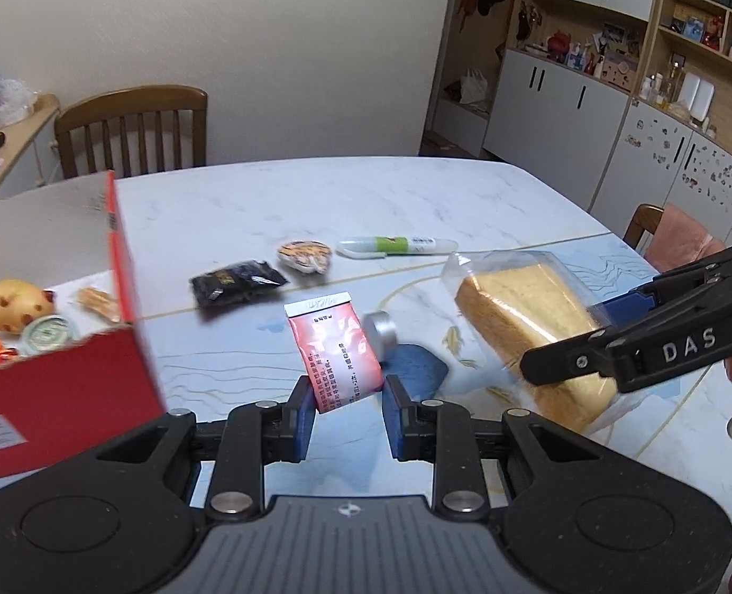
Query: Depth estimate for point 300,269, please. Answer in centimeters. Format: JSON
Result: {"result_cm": 36.3}
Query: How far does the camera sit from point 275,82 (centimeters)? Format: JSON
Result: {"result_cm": 108.7}
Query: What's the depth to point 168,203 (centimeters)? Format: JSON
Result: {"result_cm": 45.7}
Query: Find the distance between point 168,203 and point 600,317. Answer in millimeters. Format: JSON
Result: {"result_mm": 486}
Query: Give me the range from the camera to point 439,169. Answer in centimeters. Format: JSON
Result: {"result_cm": 66.5}
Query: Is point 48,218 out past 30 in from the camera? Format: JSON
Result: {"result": false}
